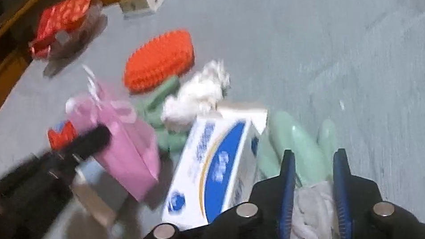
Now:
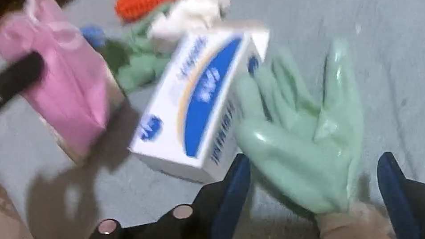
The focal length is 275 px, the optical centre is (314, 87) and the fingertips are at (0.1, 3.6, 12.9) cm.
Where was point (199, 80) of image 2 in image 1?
[212, 162]
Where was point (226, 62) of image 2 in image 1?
[233, 146]
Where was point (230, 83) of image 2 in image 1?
[238, 164]
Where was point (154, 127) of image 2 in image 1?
[178, 202]
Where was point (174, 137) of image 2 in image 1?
[197, 211]
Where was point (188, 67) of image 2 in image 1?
[201, 150]
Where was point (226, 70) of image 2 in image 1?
[234, 154]
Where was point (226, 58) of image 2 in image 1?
[232, 142]
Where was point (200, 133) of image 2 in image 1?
[217, 207]
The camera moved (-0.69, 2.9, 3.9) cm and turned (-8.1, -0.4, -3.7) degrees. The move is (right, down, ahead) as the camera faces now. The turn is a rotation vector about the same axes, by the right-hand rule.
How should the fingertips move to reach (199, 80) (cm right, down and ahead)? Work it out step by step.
In image 1: (212, 162)
Lens distortion: too large to triangulate
Depth by eye: about 16.5 cm
Right of the camera: about -7.3 cm
Down from the camera: about -0.4 cm
Offset = (right, down, depth) - fingertips = (-7.3, -0.4, 16.5) - (0.1, 3.6, 12.9) = (-7.4, -4.0, 3.6) cm
Is that point where the fingertips would close? no
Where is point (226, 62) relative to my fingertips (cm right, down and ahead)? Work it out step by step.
In image 1: (233, 146)
Lens distortion: too large to triangulate
Depth by eye: about 17.4 cm
Right of the camera: about -5.8 cm
Down from the camera: about -1.7 cm
Offset = (right, down, depth) - fingertips = (-5.8, -1.7, 17.4) - (0.1, 3.6, 12.9) = (-5.9, -5.3, 4.5) cm
Is that point where the fingertips would close? no
